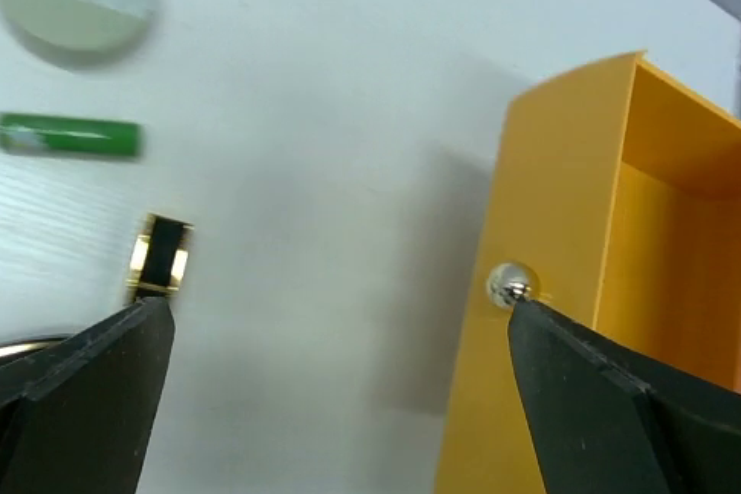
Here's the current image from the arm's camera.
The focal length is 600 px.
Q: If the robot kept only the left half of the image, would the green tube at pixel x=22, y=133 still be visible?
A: yes
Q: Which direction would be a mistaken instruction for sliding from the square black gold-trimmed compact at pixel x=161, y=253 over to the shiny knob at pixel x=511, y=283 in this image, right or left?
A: left
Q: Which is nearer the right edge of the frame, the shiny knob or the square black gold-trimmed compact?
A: the shiny knob
